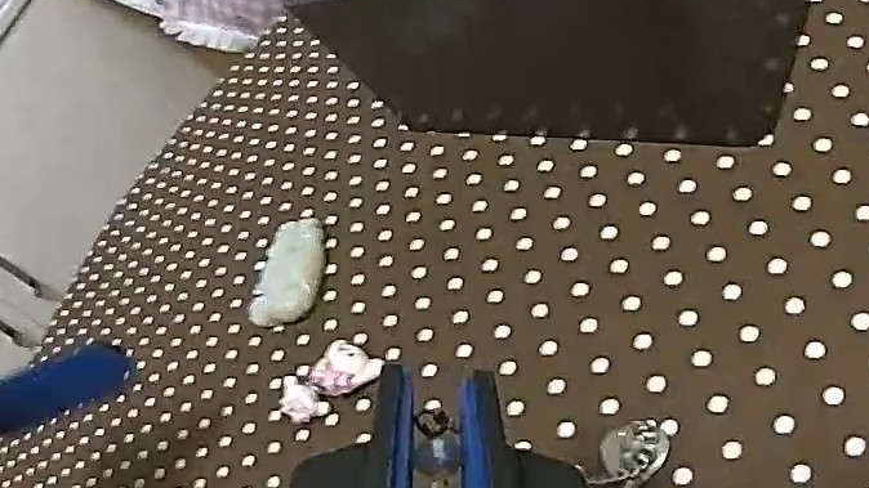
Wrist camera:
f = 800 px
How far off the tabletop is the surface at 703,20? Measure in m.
It's 0.043 meters up.
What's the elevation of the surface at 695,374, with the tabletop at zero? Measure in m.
Its height is 0.000 meters.
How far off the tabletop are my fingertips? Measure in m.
I'd estimate 0.057 meters.
